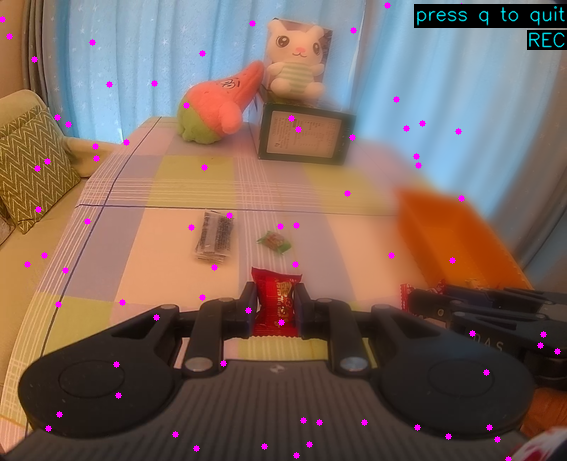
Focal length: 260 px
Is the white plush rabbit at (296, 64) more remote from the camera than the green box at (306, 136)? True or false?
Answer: False.
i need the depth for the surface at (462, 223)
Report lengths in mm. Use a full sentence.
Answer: Measured from the camera, the surface at (462, 223) is 452 mm away.
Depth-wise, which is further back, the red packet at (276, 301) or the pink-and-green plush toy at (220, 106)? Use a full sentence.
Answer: Between the red packet at (276, 301) and the pink-and-green plush toy at (220, 106), the one lying at greater depth is the pink-and-green plush toy.
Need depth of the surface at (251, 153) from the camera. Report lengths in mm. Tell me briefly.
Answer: The surface at (251, 153) is at a depth of 569 mm.
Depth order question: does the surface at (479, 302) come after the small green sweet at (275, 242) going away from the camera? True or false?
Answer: False.
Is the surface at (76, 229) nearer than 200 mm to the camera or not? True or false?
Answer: False.
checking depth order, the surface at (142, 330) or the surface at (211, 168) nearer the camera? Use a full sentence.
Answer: The nearer to the camera, of the surface at (142, 330) and the surface at (211, 168), is the surface at (142, 330).
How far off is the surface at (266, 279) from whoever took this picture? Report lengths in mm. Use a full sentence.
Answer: The surface at (266, 279) has a depth from the camera of 154 mm.
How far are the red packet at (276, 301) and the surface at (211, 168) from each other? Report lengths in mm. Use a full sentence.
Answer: The distance from the red packet at (276, 301) to the surface at (211, 168) is 403 mm.
